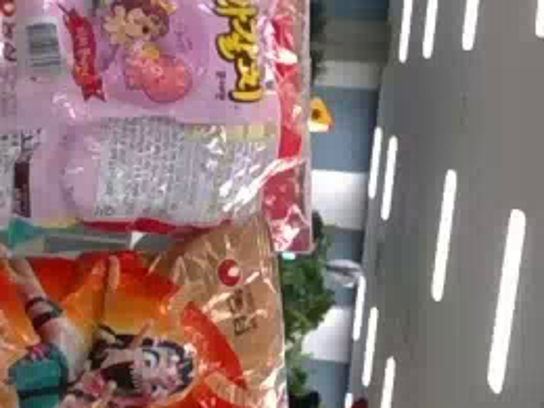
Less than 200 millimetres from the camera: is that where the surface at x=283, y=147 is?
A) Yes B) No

B)

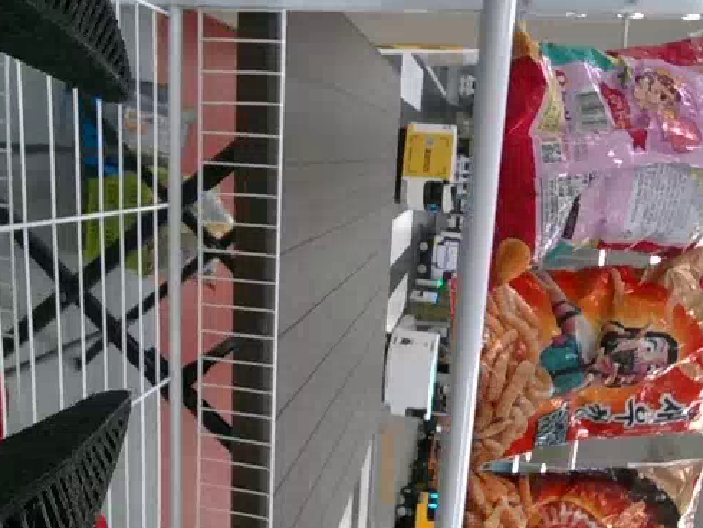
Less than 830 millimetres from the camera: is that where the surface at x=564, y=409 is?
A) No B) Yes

B)

